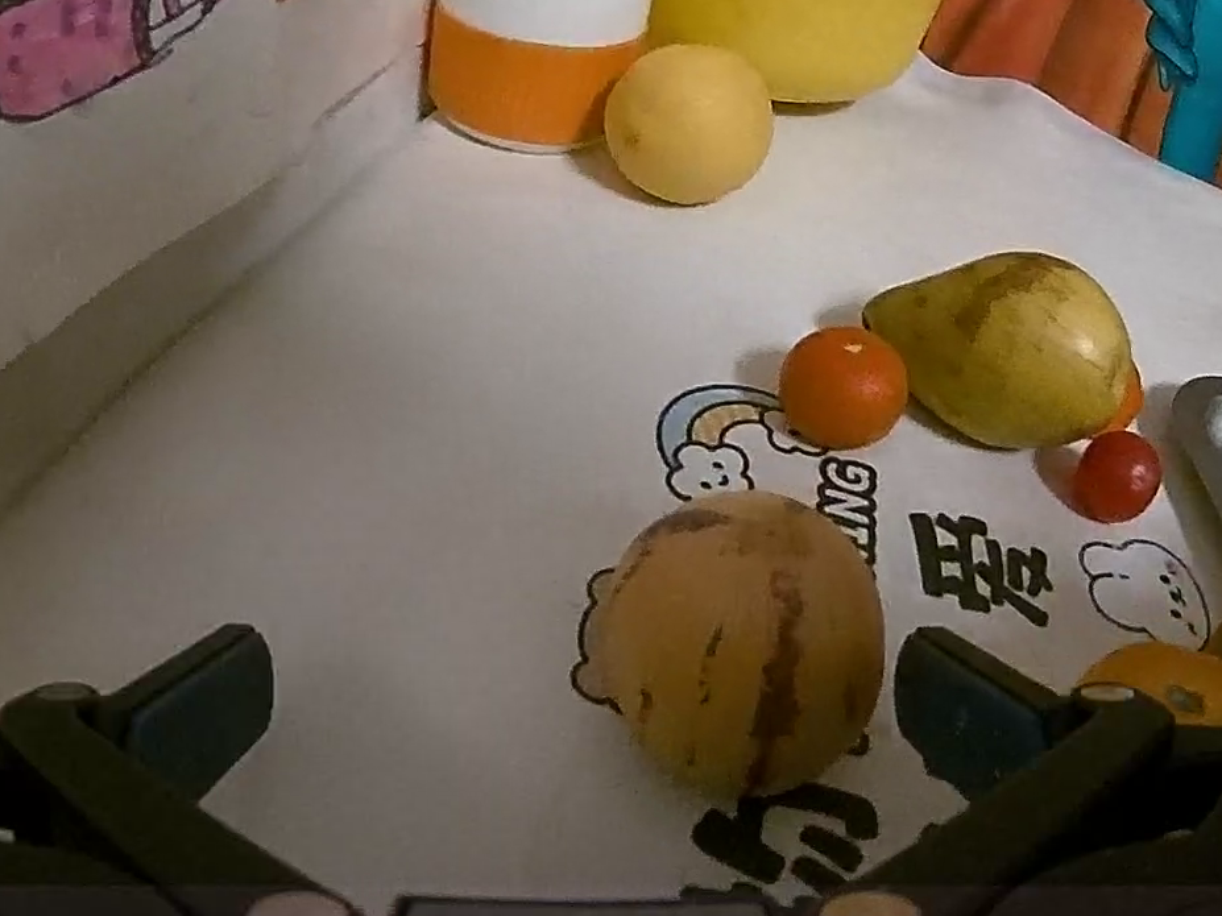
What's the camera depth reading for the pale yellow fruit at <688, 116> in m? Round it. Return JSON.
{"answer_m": 0.31}
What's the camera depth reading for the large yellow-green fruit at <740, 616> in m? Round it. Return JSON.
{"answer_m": 0.14}
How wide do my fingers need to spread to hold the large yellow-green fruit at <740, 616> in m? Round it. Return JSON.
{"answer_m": 0.05}
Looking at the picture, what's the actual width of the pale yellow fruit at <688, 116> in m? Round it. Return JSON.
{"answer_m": 0.06}
